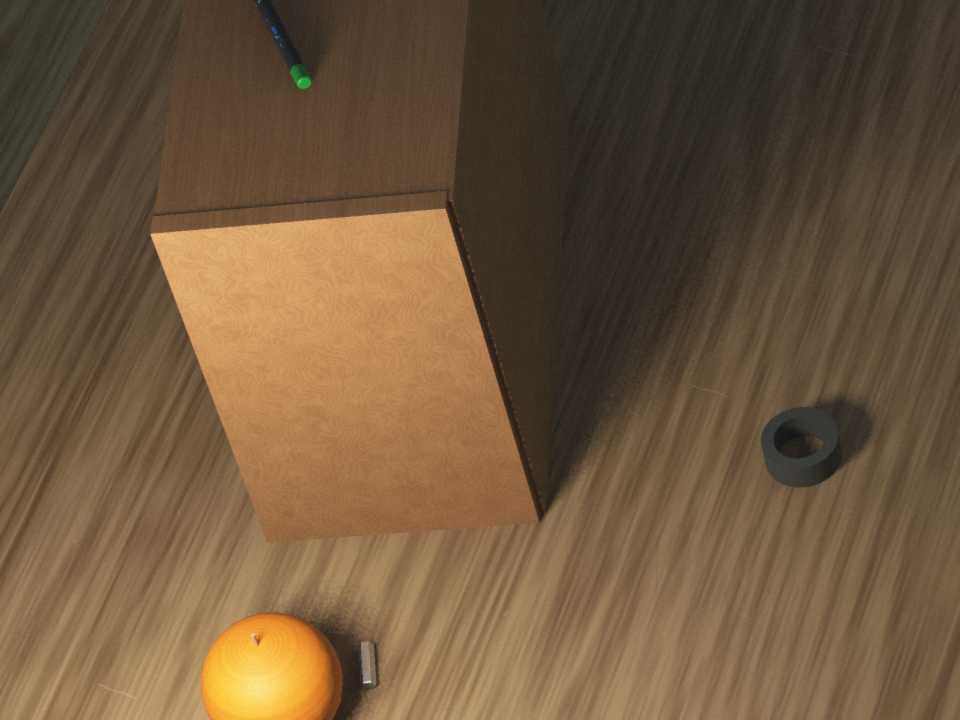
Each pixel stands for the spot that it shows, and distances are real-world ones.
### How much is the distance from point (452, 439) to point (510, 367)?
0.06 metres.

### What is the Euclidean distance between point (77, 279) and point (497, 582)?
0.40 metres.

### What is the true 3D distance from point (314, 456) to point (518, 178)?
0.21 metres.

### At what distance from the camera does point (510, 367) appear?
2.61 metres.

